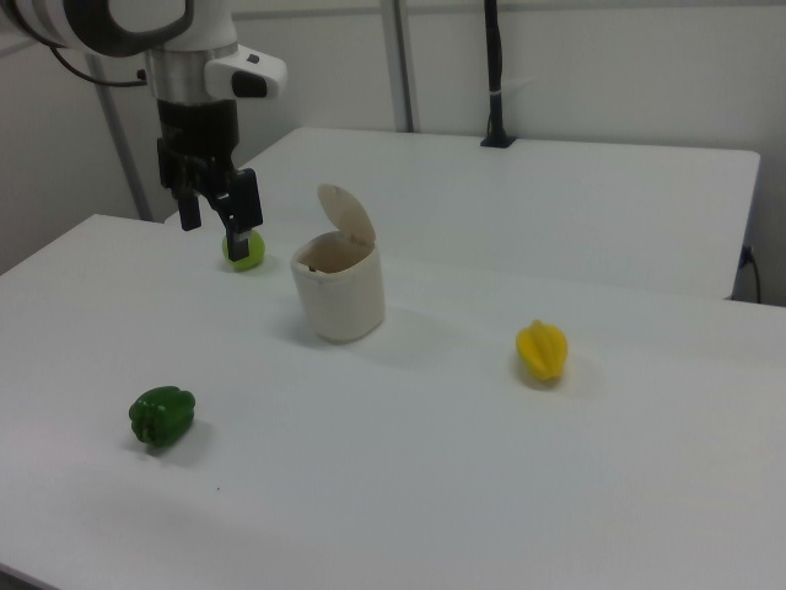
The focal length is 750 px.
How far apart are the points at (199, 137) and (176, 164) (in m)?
0.111
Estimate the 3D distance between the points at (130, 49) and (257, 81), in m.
0.119
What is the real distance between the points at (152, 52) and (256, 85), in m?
0.095
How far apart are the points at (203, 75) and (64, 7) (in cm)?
13.8
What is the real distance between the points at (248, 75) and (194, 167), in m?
0.126
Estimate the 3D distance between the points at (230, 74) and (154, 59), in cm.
6.8
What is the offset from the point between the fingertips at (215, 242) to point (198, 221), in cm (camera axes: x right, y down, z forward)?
-2.6, -2.6, 2.6
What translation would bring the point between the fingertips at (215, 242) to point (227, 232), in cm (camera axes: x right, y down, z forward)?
2.5, -0.6, -5.2
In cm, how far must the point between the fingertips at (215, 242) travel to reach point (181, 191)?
6.6
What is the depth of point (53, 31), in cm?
59.8
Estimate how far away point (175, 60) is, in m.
0.669
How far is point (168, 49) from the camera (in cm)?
66.9
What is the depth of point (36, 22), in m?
0.605
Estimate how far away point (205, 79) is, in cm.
68.3
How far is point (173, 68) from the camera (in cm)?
67.3
